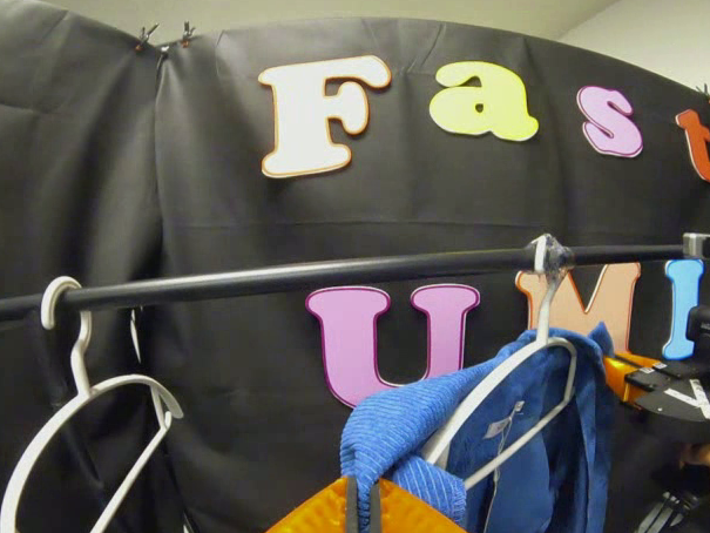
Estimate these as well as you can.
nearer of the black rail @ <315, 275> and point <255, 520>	the black rail @ <315, 275>
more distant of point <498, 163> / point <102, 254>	point <498, 163>
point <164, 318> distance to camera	643 mm
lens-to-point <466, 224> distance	657 mm
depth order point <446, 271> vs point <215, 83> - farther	point <215, 83>
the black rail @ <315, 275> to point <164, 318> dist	556 mm
